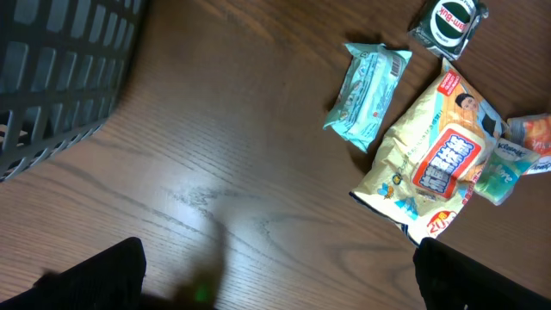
**If you guide a person facing the camera toward the teal pack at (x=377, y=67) by clock directions, with 12 straight ahead, is it closer to 9 o'clock or 3 o'clock?**
9 o'clock

**If the hand sits mid-frame, which side of it, right or left, has more room to spare because of the snack bag at (x=416, y=186)?**
left

